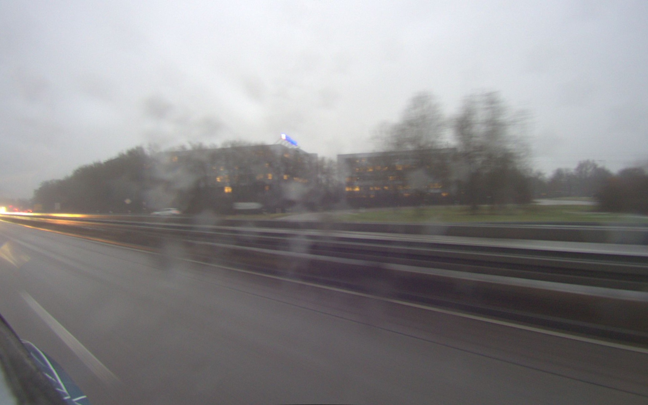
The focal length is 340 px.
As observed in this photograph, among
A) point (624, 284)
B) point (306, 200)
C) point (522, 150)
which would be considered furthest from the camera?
point (306, 200)

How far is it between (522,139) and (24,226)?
51.2 metres

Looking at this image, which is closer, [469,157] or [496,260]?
[496,260]

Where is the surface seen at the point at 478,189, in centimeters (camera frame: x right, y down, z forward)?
(1614, -118, 3412)

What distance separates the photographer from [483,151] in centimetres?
3421

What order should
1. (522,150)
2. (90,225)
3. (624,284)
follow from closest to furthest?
(624,284)
(90,225)
(522,150)

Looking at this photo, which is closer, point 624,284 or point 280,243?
point 624,284

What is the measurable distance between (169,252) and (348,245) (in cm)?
733

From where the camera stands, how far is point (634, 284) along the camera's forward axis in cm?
404

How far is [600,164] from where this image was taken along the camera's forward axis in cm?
7162

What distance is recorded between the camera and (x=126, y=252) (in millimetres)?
11795

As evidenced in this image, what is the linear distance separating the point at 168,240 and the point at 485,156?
30578 millimetres

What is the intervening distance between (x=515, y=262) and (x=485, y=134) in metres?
32.9

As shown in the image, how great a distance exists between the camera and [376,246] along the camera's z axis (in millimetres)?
6542

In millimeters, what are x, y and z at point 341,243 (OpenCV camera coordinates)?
(506, 916, 7571)

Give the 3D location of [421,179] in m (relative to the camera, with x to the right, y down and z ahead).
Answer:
(10.29, -2.14, 33.83)

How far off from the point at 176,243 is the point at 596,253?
534 inches

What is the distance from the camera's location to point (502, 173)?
36.8 metres

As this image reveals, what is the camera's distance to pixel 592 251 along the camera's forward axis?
190 inches

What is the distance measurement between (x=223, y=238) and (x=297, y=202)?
2389 inches

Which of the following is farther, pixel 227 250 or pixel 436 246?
pixel 227 250

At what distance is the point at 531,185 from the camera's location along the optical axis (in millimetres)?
34003

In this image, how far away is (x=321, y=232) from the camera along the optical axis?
7.59 meters
